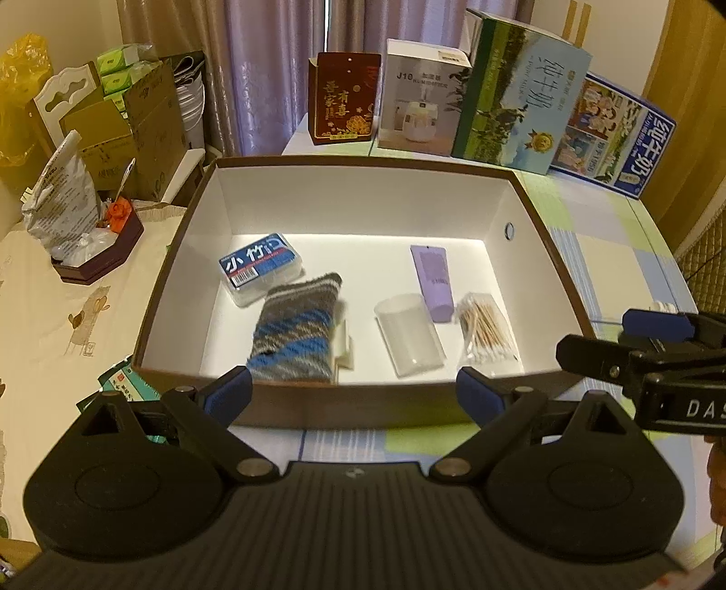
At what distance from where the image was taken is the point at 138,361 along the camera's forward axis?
189 millimetres

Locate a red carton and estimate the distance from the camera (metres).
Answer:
[342, 105], 0.501 metres

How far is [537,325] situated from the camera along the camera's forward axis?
301 mm

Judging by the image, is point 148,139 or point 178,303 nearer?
point 178,303

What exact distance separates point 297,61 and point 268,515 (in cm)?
156.2

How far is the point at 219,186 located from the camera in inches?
13.58

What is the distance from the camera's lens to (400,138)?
54.0cm

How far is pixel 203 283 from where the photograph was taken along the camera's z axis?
12.42 inches

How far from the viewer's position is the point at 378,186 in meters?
0.36

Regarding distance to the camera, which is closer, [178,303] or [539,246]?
[178,303]

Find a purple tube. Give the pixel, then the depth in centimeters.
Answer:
(434, 281), 35.6 centimeters

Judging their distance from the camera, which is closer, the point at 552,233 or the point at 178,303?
the point at 178,303

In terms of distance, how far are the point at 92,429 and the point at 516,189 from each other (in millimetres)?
397

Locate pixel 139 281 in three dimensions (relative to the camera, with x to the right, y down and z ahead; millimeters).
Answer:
(-519, -20, 702)

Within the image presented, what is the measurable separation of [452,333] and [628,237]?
0.45 meters

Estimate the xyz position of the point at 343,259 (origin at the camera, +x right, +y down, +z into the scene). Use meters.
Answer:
(-0.014, -0.035, 0.399)

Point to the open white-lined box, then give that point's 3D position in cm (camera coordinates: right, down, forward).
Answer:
(354, 199), at (-0.1, -10.2, 37.6)

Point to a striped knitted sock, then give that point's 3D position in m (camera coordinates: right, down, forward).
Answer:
[295, 332], at (-0.049, 0.036, 0.279)

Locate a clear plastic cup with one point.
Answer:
(410, 334)

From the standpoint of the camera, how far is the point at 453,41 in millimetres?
1072

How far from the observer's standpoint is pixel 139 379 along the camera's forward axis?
0.53 meters

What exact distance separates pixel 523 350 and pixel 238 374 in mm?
306

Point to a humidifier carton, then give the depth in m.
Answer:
(422, 97), 0.473 m
